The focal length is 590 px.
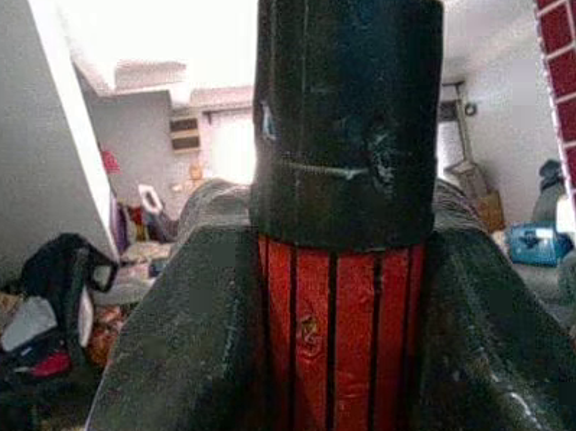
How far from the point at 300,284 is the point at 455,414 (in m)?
0.02

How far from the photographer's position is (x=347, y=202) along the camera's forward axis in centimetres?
6.4

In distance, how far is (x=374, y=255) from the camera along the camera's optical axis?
0.217 feet

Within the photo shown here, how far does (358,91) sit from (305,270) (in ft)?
0.07

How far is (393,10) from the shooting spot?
60mm

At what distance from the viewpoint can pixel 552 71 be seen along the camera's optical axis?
0.61 m

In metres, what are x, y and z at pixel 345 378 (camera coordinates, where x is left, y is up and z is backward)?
(-0.007, -0.019, -0.071)

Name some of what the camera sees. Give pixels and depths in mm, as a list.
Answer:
- red handle (335, 376): 71 mm

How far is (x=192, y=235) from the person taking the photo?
0.234ft

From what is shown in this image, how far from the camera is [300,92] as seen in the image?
0.207 ft

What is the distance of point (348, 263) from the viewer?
0.07 meters

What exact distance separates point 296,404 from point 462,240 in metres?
0.03

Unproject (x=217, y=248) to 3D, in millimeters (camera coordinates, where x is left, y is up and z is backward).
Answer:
(8, -4, -68)

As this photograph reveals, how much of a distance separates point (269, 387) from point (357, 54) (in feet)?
0.13

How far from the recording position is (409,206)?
66 millimetres
